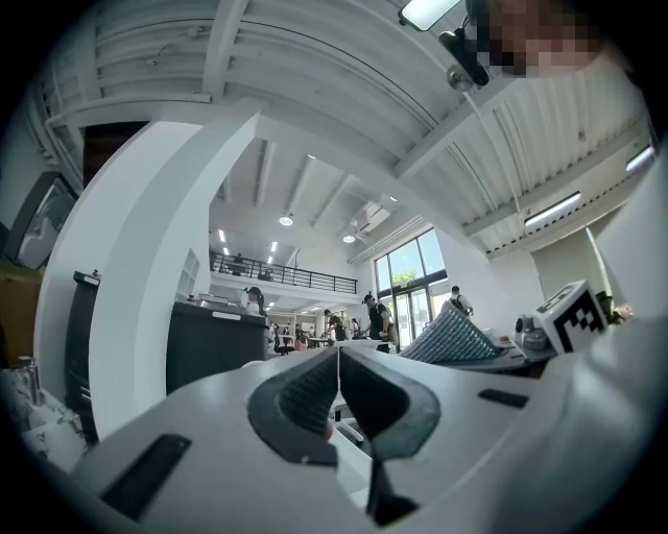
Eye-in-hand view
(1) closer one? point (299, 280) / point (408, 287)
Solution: point (408, 287)
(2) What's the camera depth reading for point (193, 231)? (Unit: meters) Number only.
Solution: 0.58
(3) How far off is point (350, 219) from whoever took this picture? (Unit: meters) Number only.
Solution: 6.36
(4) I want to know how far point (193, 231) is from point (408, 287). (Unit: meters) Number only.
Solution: 6.13
